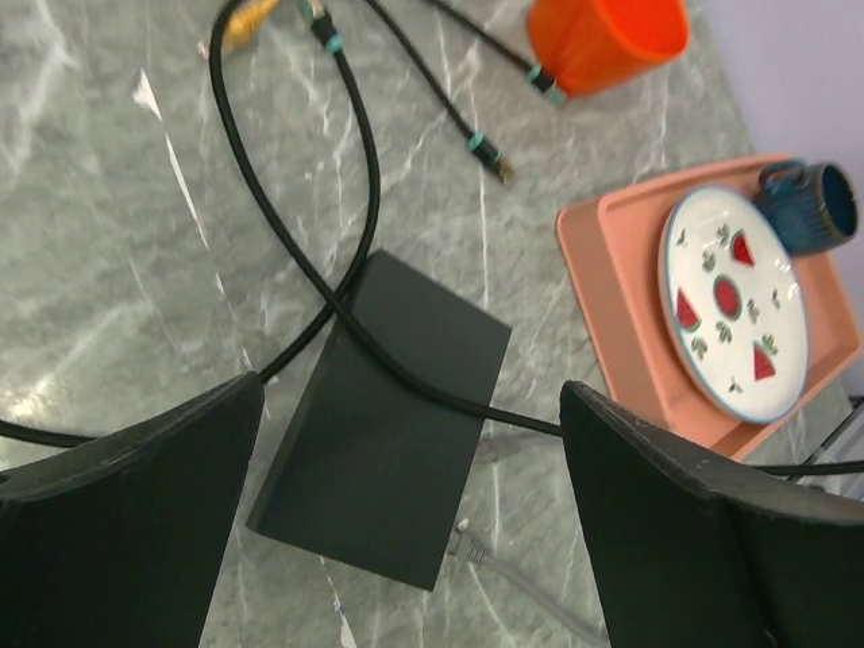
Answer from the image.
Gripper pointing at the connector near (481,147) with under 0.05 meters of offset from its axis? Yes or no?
No.
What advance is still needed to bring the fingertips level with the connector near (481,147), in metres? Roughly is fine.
0.25 meters.
